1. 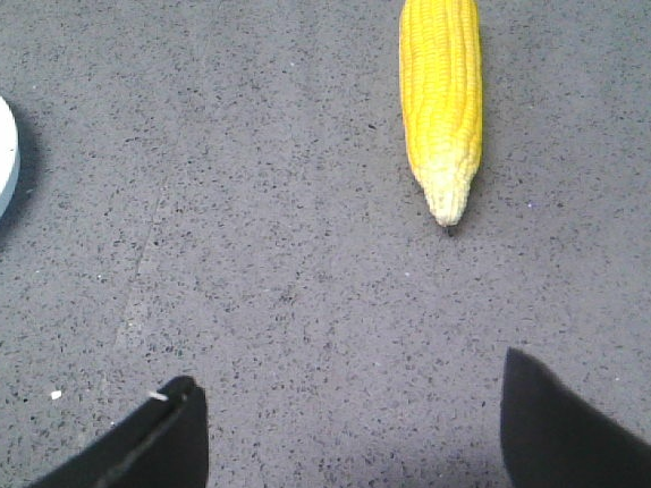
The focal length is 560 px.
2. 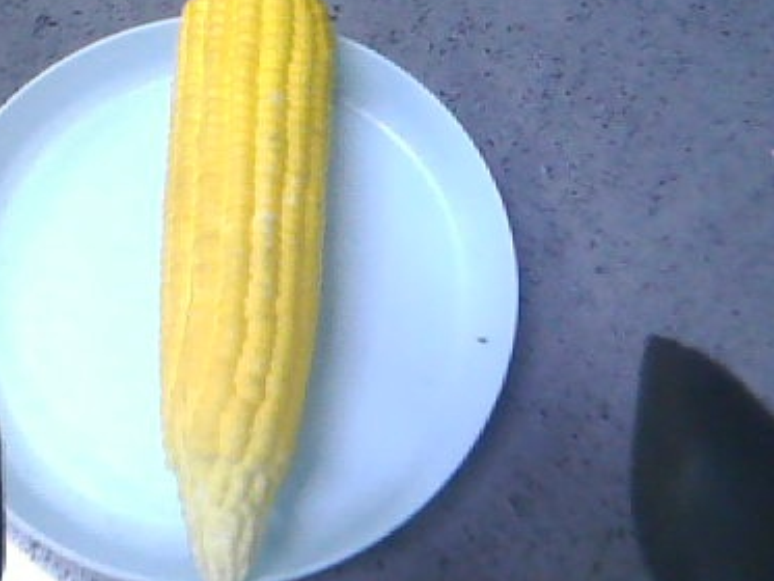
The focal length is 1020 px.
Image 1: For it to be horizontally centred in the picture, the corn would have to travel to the left.
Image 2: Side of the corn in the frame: left.
